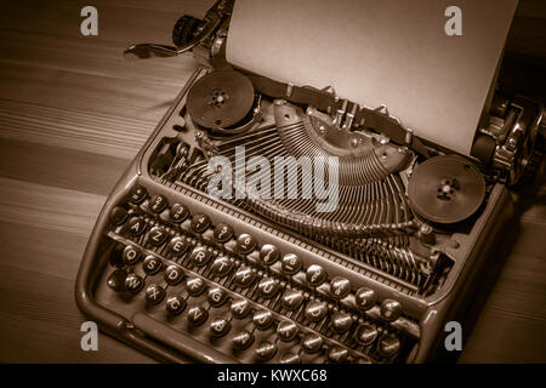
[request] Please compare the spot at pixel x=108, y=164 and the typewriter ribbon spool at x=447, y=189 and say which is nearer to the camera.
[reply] typewriter ribbon spool at x=447, y=189
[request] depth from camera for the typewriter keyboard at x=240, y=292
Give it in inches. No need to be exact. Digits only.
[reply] 23
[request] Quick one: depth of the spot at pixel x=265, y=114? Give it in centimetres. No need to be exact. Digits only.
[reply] 59
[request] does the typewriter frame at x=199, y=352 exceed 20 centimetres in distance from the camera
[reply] Yes.
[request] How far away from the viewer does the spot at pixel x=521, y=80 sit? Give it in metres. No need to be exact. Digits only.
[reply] 0.64
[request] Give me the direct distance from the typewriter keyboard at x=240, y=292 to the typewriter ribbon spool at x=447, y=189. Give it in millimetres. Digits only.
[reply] 176
